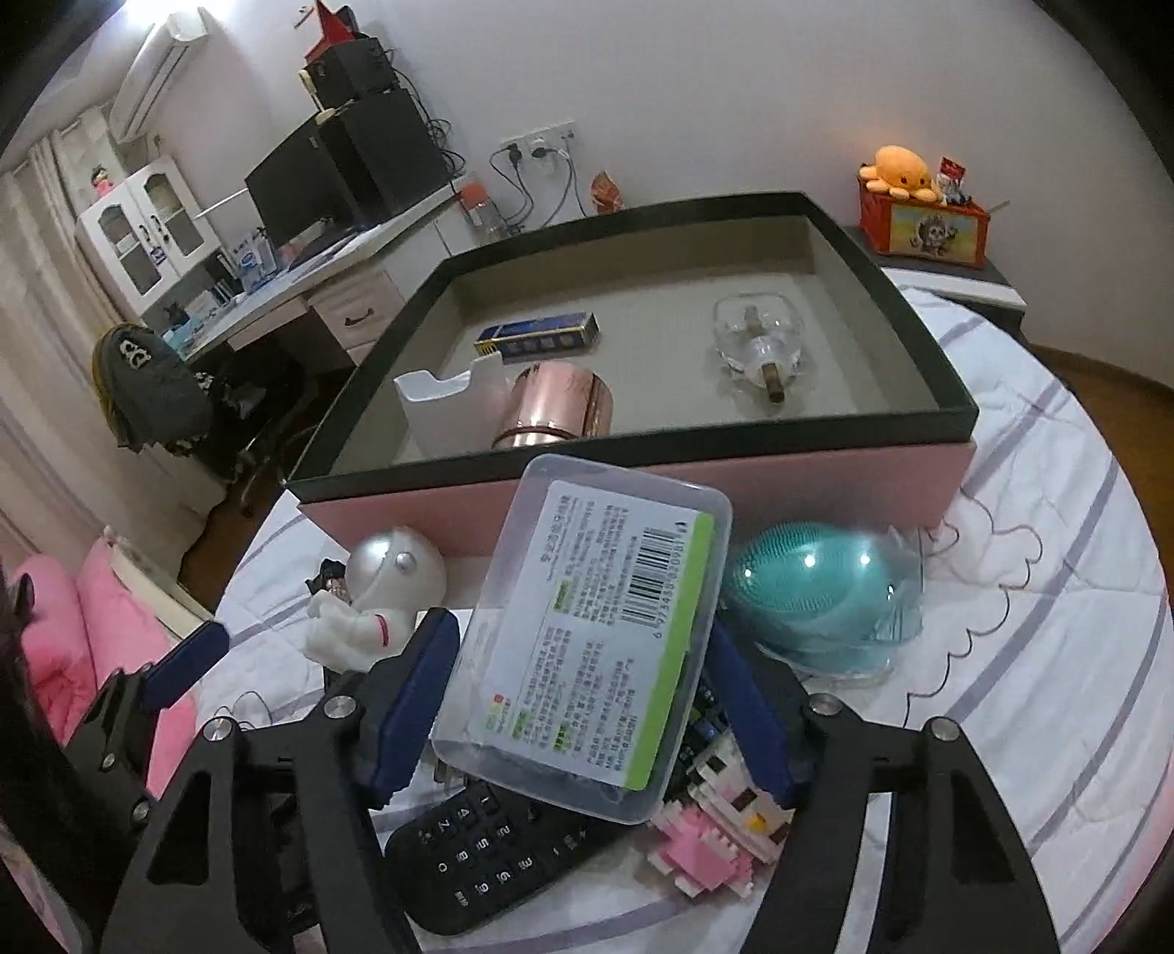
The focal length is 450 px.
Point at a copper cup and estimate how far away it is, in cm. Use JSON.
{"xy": [556, 402], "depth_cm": 17.7}
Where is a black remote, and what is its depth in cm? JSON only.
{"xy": [486, 849], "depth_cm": 10.9}
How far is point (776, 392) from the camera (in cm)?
17.9
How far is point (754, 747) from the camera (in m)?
0.073
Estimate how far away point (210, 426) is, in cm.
118.8
